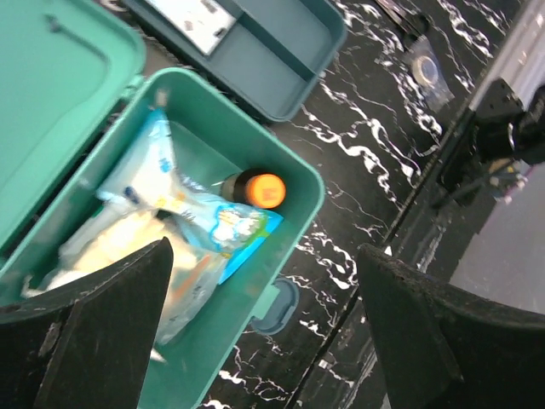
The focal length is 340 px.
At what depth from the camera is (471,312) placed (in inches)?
2.90

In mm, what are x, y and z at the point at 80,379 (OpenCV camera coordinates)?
(-44, 41, 78)

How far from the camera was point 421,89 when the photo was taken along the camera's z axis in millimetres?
458

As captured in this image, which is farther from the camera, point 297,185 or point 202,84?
point 297,185

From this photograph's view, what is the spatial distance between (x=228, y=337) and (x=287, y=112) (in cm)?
24.6

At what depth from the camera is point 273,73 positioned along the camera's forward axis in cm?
38.3

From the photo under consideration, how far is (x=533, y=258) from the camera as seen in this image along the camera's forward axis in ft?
1.778

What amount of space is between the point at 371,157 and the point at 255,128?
0.762 feet

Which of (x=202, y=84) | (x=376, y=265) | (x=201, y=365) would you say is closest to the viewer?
(x=376, y=265)

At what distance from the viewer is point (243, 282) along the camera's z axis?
0.976 feet

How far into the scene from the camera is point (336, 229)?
0.417 meters

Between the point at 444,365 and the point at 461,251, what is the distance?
480 millimetres

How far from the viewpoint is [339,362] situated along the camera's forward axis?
1.380 feet

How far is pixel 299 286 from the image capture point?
40.1 centimetres

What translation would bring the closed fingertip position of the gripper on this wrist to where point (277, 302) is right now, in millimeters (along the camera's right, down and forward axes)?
(11, 58, 122)

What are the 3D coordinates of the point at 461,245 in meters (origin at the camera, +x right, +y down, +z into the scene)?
(0.287, 0.057, 0.486)

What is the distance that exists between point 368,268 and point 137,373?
0.091 m

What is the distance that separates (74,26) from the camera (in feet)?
0.772

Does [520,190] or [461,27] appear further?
[520,190]

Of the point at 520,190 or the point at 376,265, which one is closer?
the point at 376,265

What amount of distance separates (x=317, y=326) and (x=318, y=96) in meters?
0.282

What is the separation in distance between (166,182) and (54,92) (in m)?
0.100

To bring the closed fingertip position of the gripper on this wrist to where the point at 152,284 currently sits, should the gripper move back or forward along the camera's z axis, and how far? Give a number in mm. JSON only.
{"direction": "back", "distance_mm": 24}

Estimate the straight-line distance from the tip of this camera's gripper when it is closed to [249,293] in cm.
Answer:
13.6

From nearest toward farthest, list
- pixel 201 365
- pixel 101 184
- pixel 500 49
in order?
pixel 201 365
pixel 101 184
pixel 500 49

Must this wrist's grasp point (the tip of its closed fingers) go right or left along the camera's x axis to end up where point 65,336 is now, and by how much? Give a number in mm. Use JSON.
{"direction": "left", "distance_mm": 42}

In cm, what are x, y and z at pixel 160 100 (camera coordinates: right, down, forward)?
(-8.5, -8.6, 26.8)
